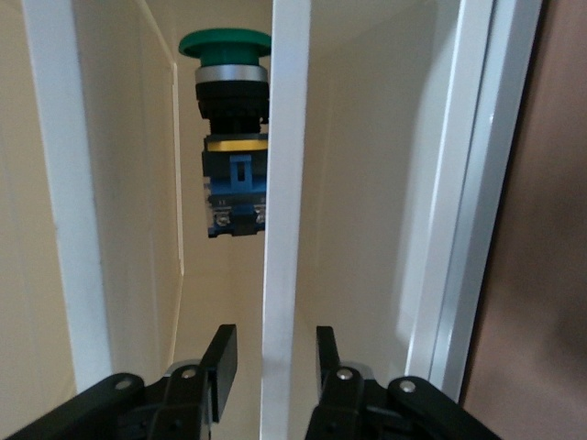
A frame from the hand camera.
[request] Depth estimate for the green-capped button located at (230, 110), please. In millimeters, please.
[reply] 135 millimeters
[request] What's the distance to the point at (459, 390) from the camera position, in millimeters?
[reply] 163 millimeters
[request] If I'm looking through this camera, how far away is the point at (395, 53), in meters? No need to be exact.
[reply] 0.18 meters
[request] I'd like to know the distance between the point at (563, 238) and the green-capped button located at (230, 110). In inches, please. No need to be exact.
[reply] 5 inches
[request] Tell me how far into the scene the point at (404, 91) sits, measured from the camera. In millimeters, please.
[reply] 172 millimeters
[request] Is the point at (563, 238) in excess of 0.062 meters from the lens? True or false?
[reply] true
